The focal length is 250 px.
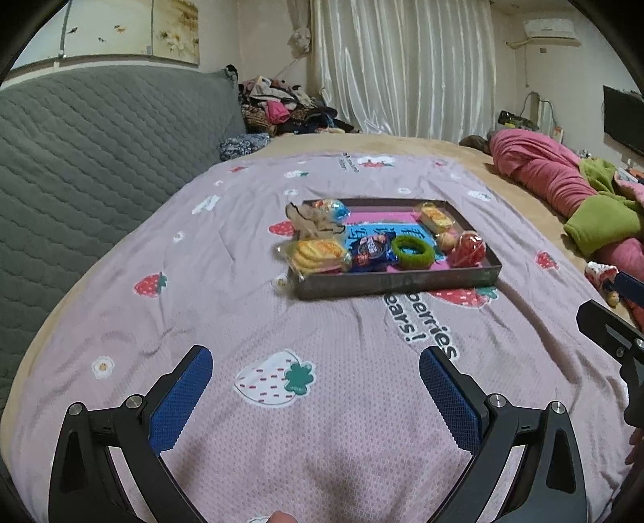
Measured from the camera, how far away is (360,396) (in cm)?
19.9

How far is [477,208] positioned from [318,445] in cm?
58.1

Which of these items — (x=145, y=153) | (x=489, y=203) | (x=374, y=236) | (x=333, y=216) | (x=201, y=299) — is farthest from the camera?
(x=145, y=153)

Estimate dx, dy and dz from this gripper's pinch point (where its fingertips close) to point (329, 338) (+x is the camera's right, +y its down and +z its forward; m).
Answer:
(0.012, 0.031, 0.129)

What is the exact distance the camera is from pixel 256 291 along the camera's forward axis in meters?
0.32

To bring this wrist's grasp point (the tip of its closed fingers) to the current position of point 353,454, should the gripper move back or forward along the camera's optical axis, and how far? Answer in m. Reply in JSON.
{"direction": "forward", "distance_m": 0.025}

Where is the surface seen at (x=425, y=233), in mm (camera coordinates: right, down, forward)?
(193, -77, 415)

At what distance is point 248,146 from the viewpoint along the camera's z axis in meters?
1.10

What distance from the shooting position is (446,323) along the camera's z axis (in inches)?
10.20

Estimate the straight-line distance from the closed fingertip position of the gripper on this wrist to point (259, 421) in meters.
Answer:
0.11

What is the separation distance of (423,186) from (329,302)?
1.485ft

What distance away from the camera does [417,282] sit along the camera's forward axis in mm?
304

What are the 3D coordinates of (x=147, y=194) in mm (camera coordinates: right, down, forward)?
(-525, -251, 605)

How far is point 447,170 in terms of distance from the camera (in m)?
0.71

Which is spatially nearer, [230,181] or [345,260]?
[345,260]

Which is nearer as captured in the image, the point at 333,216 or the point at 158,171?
the point at 333,216

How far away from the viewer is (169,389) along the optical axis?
2.79 inches

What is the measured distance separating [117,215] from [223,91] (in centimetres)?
115.3

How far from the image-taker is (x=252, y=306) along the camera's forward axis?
295mm

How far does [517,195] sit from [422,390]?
801 mm

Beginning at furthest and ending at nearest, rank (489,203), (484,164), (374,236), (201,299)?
(484,164)
(489,203)
(374,236)
(201,299)

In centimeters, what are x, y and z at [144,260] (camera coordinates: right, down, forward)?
(-31.6, -2.9, 37.1)

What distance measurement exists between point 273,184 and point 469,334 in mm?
564

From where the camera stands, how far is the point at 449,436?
15.3 centimetres

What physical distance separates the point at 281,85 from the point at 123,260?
1981mm

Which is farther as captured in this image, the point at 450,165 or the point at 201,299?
the point at 450,165

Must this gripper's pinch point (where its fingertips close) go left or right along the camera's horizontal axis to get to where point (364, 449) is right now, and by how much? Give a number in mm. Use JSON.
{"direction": "right", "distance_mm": 37}
